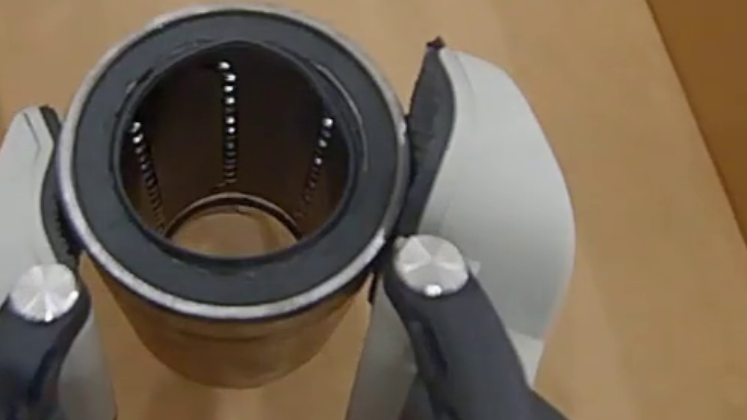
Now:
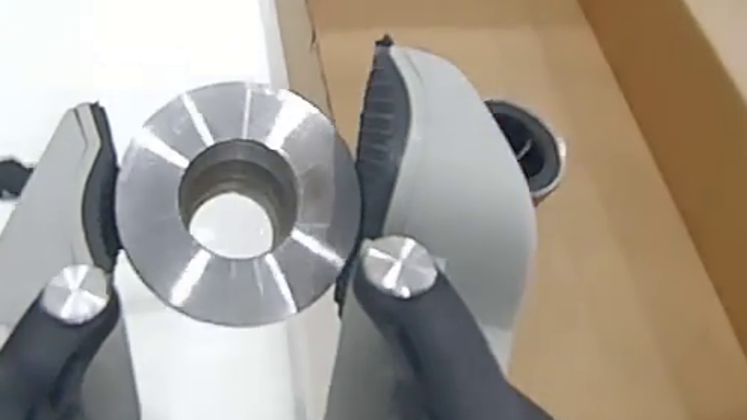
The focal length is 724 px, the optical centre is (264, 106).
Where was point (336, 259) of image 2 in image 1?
moved
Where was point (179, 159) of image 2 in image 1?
moved
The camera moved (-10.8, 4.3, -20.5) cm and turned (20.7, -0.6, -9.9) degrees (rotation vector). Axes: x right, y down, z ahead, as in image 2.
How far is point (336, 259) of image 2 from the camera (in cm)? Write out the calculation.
In image 1: it moved, so can't triangulate
Depth ≈ 10.8 cm
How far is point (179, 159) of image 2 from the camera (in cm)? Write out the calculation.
In image 1: it moved, so can't triangulate
Depth ≈ 11.2 cm
